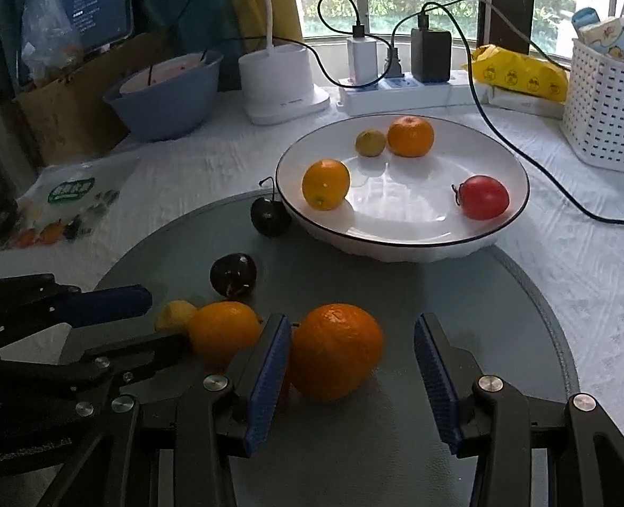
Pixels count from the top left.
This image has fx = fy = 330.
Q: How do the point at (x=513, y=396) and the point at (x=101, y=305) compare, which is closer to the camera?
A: The point at (x=513, y=396)
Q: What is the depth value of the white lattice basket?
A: Roughly 18.0 cm
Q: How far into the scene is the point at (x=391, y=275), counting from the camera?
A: Roughly 18.5 cm
